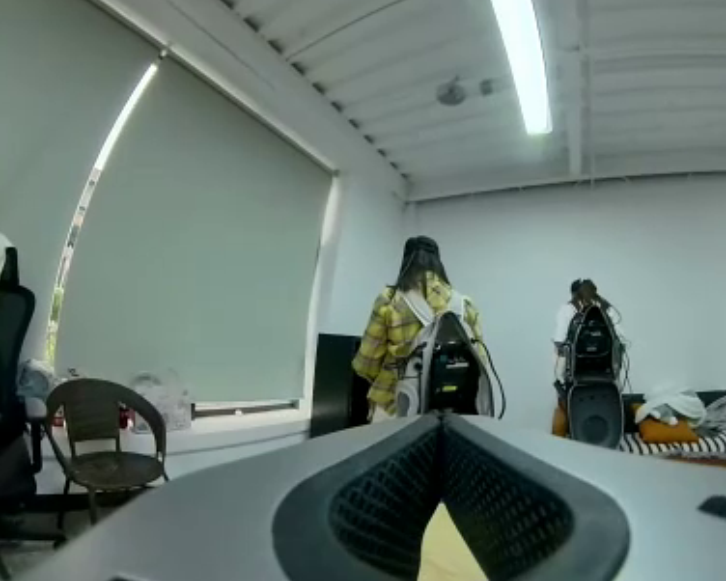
The distance between the lens and the surface at x=591, y=22 is 1.12 m.
Along the camera's viewing axis, the surface at x=688, y=367 is 1.63 m out.
The camera is separated from the surface at x=516, y=103 by 2.06 m.
